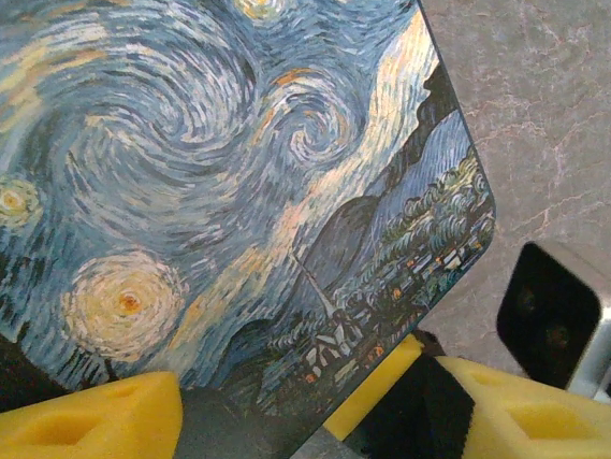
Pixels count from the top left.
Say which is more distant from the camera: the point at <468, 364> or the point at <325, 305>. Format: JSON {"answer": "point at <325, 305>"}
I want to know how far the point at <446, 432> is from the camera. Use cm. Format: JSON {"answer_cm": 8.4}
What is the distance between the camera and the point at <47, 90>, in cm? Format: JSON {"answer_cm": 7.6}
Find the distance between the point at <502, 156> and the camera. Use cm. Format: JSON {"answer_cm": 26.4}
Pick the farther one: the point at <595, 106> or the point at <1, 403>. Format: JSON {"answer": "point at <595, 106>"}
